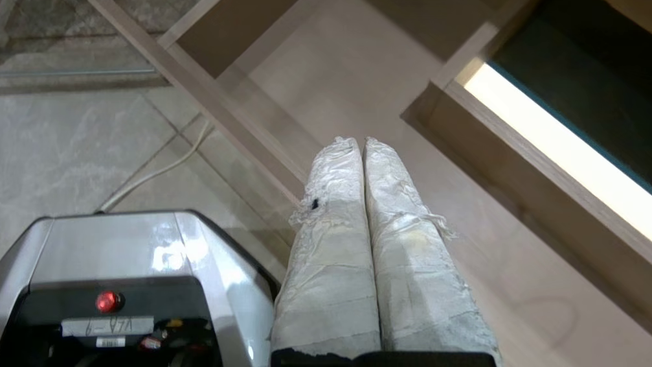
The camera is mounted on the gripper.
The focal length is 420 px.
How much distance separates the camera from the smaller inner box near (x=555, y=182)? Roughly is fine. around 17 in
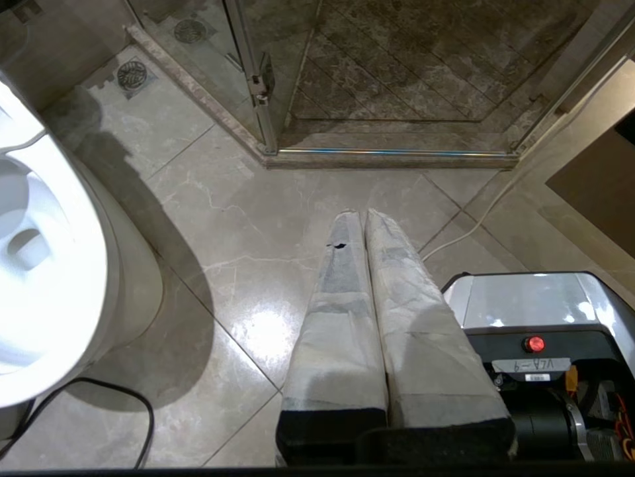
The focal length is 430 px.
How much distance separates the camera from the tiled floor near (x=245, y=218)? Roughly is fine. around 42 in
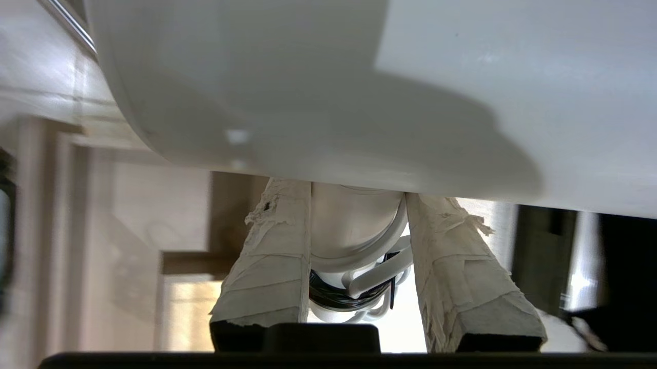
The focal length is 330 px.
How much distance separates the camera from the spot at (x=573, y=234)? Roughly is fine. around 13 in
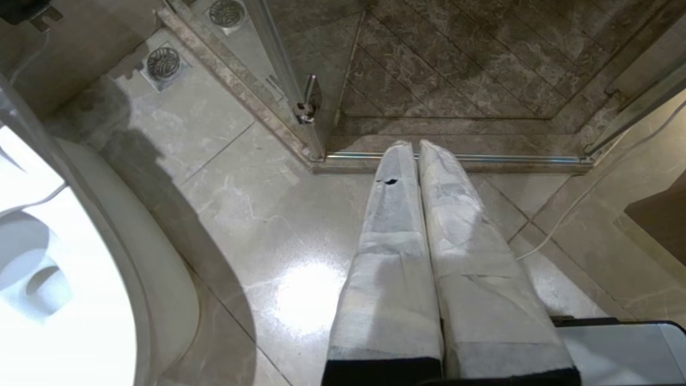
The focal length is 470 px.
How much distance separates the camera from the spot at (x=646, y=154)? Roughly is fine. around 40 in
